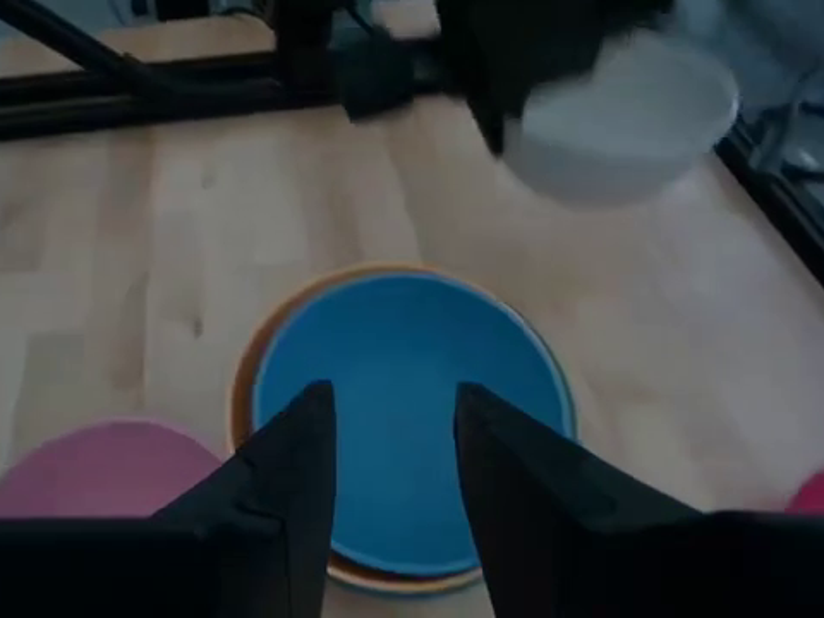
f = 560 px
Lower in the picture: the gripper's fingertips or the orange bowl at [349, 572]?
the orange bowl at [349, 572]

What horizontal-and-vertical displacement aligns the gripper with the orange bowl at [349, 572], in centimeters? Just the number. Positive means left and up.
[0.5, -13.2]

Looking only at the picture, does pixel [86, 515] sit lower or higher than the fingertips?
lower

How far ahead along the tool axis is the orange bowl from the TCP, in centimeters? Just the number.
8.8

